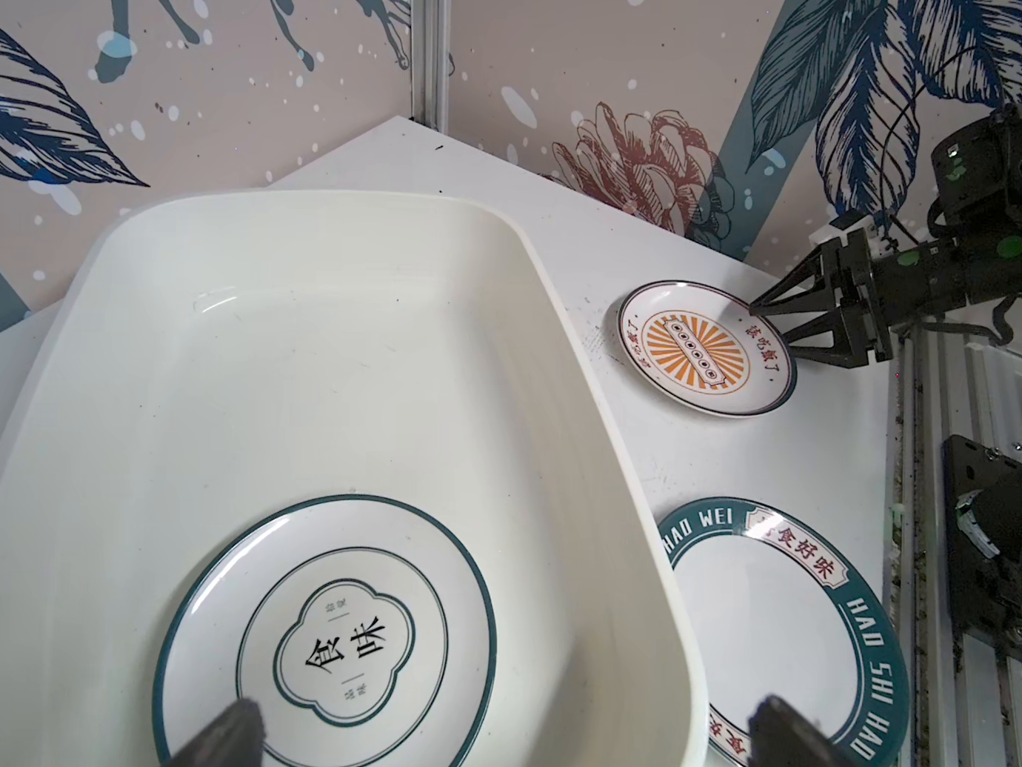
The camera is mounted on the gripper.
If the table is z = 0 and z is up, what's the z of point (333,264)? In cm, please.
3.2

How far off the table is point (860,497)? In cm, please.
0.0

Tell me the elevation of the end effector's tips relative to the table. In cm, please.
22.1

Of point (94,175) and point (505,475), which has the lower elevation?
point (505,475)

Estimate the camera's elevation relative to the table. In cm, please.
32.6

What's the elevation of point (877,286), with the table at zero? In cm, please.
10.6

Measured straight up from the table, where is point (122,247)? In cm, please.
8.3

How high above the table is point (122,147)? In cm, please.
7.7

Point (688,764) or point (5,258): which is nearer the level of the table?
point (5,258)

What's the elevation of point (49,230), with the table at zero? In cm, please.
4.2

